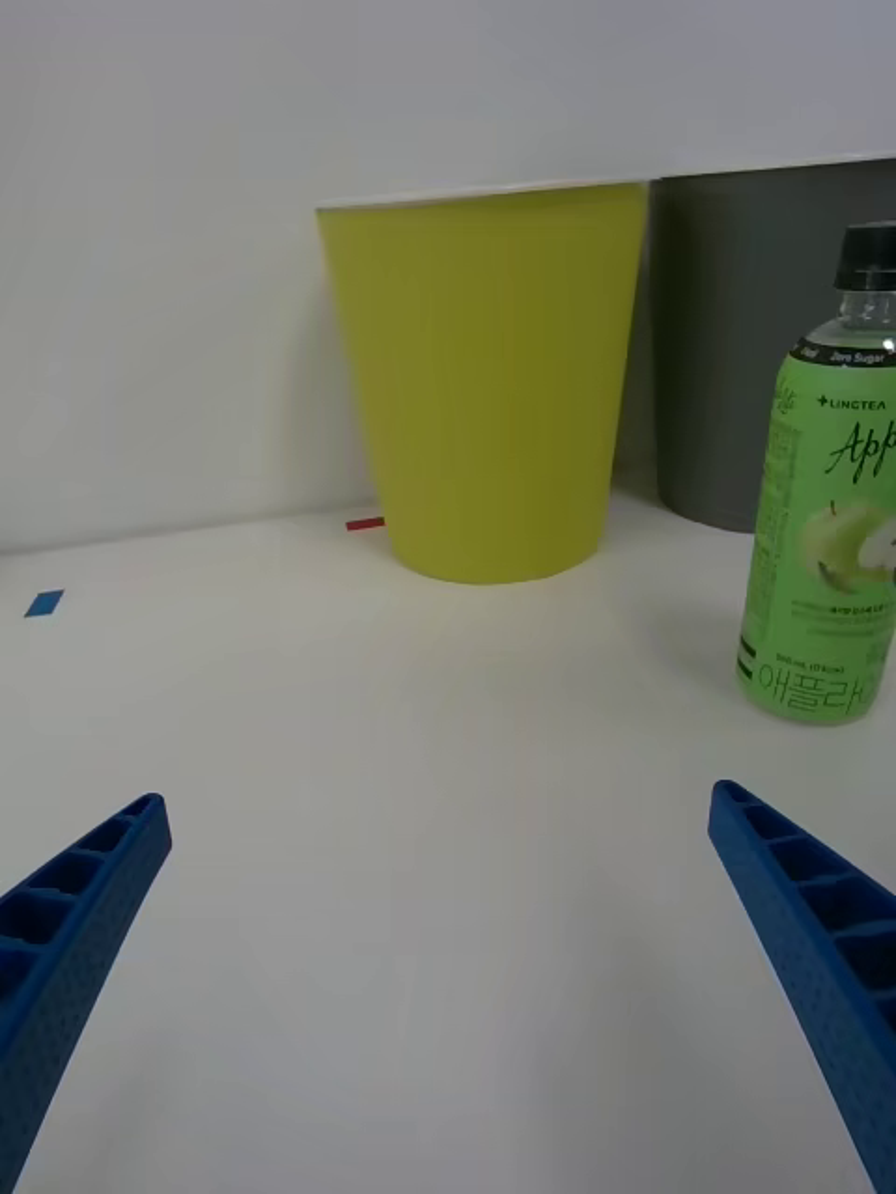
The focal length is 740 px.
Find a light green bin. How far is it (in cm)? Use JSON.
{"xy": [488, 375], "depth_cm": 40.6}
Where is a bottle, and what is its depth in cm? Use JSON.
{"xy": [827, 487], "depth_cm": 28.4}
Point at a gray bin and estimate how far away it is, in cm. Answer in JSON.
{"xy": [766, 344], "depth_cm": 44.7}
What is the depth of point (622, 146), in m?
0.531
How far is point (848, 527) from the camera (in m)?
0.287
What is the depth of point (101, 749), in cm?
36.3
